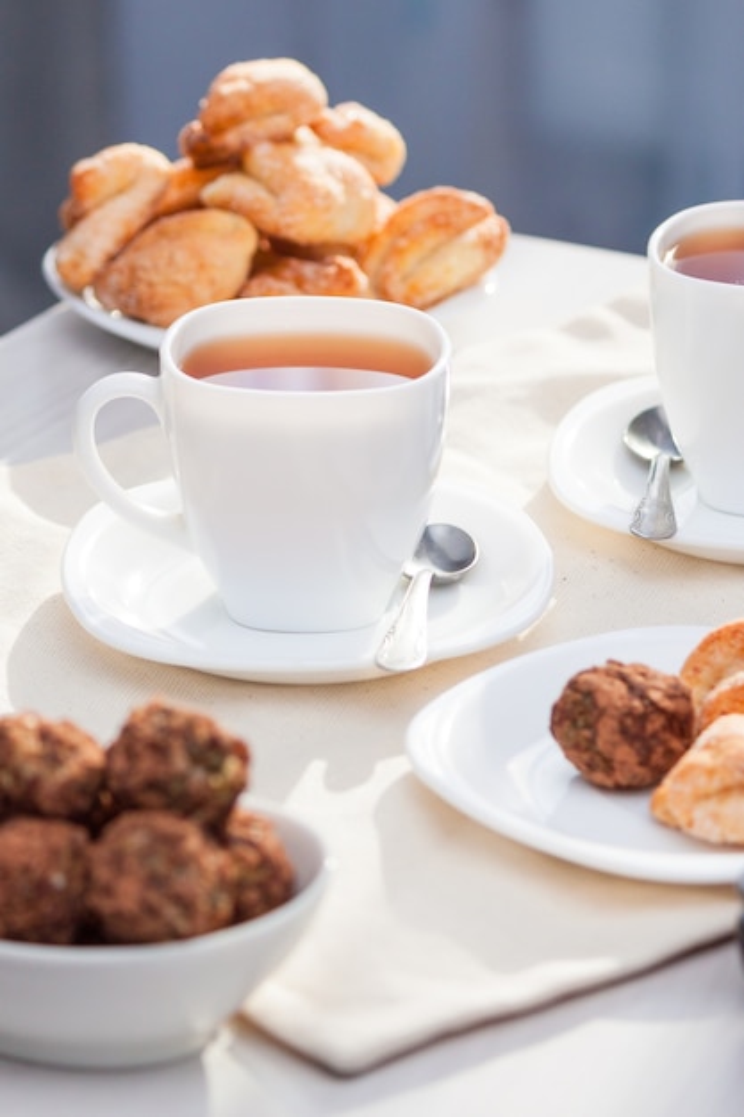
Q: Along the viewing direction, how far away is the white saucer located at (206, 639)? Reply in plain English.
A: 75.2 cm from the camera.
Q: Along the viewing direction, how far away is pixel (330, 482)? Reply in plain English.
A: 73.8 cm from the camera.
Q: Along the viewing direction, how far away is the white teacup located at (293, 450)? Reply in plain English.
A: 73.2 cm from the camera.
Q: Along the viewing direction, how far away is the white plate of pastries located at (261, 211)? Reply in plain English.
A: 98.5 cm from the camera.
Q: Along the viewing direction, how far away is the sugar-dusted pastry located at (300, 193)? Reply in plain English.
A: 98.3 cm from the camera.
